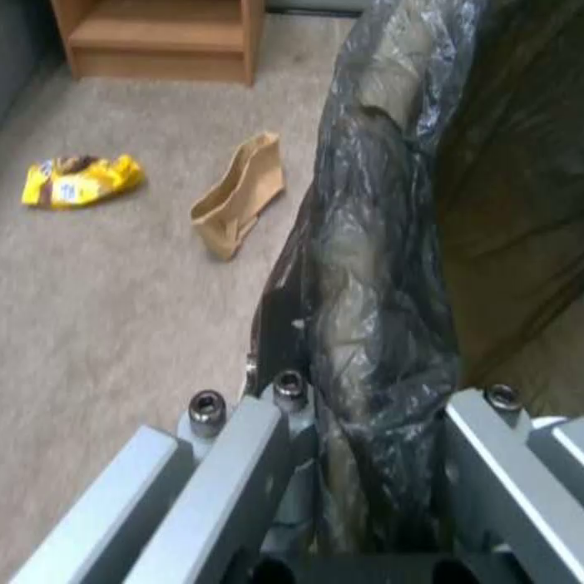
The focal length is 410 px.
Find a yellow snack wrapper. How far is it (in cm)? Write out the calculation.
Pixel: (75, 181)
Endpoints: (24, 187), (143, 173)
Span in pixels = √((143 − 24)² + (187 − 173)²) = 120 px
Physical span ≈ 18.8 cm
Depth = focal length × physical span / span in pixels = 410 × 18.8 / 120 = 64.2 cm
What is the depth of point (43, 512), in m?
0.404
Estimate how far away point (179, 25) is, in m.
0.868
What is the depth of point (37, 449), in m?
0.438
